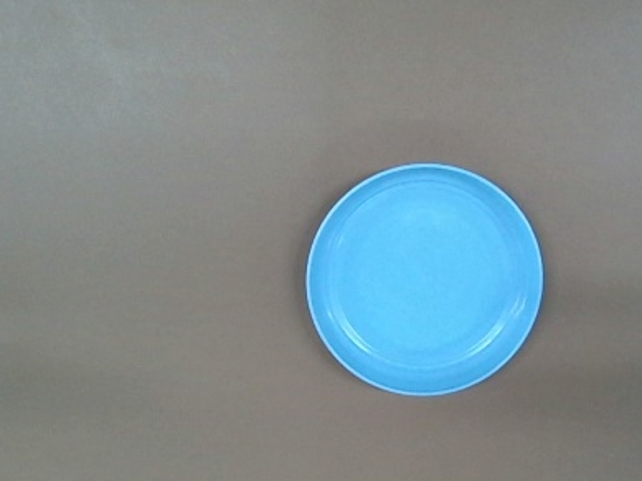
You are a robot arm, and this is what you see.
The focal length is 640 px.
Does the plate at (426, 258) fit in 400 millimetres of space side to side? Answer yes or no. Yes
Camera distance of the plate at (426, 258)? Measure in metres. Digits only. 0.54
